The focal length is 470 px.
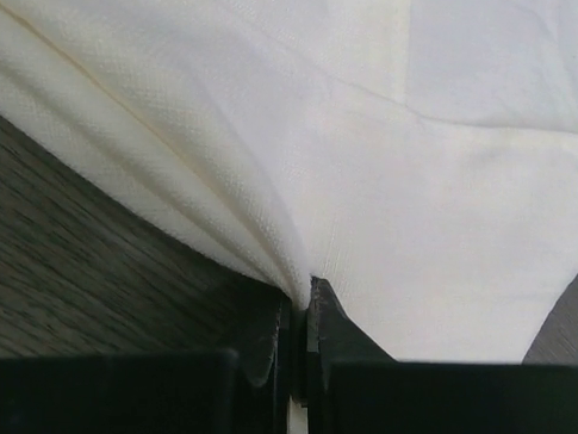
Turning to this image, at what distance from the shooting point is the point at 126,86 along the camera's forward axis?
0.402 feet

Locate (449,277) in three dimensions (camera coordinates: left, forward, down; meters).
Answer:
(-0.065, 0.185, 0.024)

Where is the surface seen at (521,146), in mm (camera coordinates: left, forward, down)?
(-107, 211, -33)

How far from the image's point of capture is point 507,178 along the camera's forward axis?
0.668 ft

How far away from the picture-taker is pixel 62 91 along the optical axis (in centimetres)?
12.1

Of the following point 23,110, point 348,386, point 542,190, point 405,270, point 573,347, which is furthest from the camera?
point 573,347

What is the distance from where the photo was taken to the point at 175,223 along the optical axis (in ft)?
0.435

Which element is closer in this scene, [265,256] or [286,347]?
[286,347]

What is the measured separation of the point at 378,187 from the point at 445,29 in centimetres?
8.4

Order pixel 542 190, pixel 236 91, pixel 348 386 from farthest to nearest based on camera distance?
1. pixel 542 190
2. pixel 236 91
3. pixel 348 386

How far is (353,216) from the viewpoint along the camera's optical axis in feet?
0.544

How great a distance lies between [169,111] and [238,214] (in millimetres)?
32

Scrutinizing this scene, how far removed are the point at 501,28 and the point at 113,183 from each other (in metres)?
0.194

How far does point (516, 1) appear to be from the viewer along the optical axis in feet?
0.751

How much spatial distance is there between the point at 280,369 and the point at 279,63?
4.35 inches

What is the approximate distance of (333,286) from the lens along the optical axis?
16.0 cm

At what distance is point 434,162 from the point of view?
7.33 inches

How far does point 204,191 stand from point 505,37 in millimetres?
177

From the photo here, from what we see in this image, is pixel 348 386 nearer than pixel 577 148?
Yes

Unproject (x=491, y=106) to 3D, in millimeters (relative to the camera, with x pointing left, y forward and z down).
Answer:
(-93, 211, -50)

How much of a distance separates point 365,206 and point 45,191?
3.99 inches

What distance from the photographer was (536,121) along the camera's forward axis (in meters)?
0.227
